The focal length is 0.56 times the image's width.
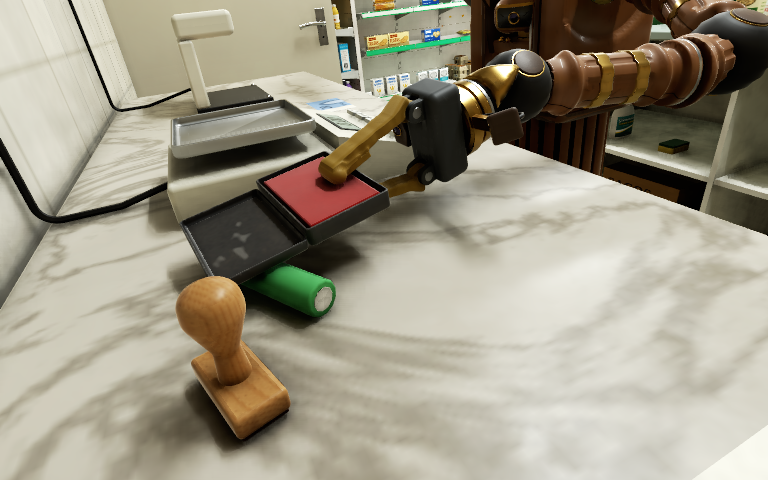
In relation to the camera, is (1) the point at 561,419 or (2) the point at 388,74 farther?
(2) the point at 388,74

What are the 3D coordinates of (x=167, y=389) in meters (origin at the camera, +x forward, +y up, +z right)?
(0.252, -0.086, -0.125)

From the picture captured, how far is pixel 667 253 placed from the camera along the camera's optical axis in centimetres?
32.1

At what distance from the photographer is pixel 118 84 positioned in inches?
53.20

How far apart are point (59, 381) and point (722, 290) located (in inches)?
16.50

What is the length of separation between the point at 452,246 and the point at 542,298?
92 millimetres

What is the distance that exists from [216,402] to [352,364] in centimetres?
7.5

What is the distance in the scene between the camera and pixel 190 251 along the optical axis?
401mm

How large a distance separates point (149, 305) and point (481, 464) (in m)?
0.264

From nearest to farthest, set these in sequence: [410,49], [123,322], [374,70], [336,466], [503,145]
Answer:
1. [336,466]
2. [123,322]
3. [503,145]
4. [410,49]
5. [374,70]

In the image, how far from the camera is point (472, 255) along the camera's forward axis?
0.346m

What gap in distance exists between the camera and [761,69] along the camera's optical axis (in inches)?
19.48

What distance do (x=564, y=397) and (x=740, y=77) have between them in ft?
1.636

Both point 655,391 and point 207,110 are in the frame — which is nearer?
point 655,391

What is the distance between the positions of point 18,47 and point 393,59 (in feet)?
13.463

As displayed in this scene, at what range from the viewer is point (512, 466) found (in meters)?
0.191

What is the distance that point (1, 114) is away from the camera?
48.4cm

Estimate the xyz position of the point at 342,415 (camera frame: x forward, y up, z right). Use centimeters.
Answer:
(22.4, -9.0, -2.1)

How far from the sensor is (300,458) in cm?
20.5

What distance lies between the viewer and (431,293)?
1.009 ft

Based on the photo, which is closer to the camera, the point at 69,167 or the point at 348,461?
the point at 348,461

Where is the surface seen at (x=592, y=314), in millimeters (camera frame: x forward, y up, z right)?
(272, -46, 130)

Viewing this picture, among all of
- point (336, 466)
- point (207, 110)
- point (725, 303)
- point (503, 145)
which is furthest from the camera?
point (207, 110)
